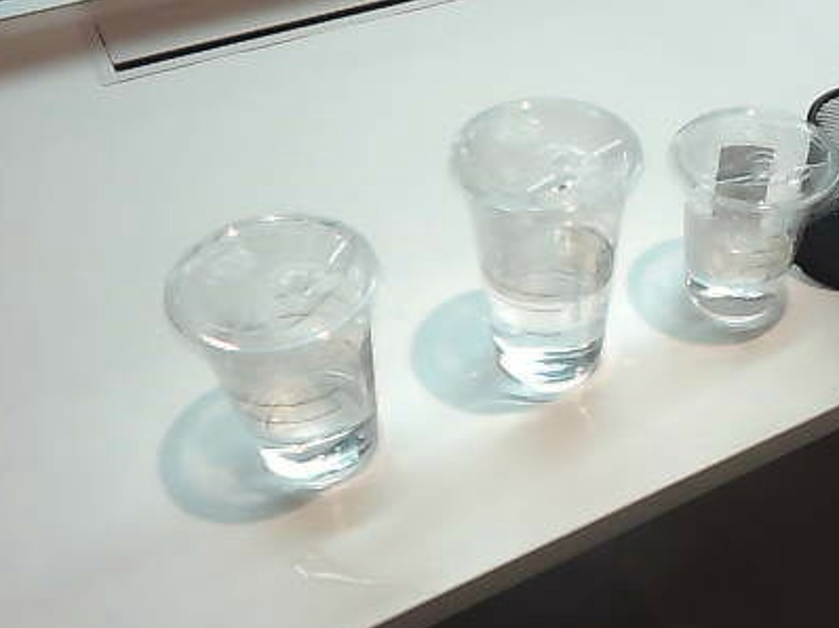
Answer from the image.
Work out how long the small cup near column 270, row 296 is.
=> 0.138 m
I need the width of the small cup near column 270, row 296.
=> 0.083 m
